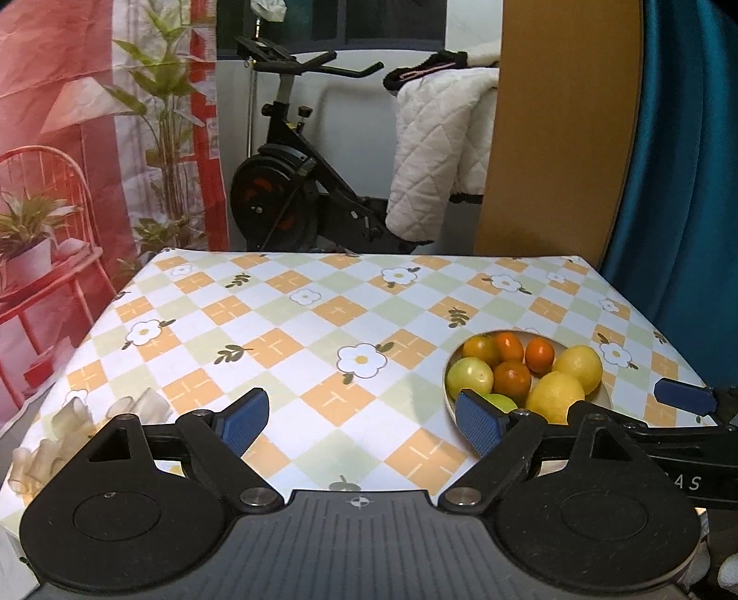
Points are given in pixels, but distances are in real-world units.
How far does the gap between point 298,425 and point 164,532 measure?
11.03 inches

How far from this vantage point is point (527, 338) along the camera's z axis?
394mm

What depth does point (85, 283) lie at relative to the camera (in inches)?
28.13

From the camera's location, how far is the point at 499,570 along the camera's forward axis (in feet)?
0.13

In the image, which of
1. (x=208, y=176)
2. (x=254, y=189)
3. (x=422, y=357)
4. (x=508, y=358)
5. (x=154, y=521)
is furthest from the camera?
(x=254, y=189)

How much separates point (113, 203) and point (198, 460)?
38.69 inches

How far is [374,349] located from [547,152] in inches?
22.22

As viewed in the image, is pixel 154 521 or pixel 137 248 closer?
pixel 154 521

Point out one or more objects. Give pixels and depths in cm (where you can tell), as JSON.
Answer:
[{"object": "teal curtain", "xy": [686, 160]}, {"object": "potted plant", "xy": [29, 258]}, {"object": "exercise bike", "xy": [285, 202], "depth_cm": 130.0}, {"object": "plate", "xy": [600, 396]}, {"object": "white quilted jacket", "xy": [439, 151], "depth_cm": 82.8}, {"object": "wooden panel", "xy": [560, 127], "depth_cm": 57.8}]

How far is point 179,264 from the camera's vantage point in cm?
56.5

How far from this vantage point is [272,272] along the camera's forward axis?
54.6 cm

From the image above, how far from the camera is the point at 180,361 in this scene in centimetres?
36.5

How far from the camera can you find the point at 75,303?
692 mm

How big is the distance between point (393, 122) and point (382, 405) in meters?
1.26

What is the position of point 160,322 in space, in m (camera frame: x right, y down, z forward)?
(-0.289, 0.029, 0.421)

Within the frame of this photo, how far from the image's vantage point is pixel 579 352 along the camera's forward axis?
0.32 m

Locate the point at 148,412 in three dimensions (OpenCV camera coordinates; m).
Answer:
(-0.216, 0.109, 0.279)
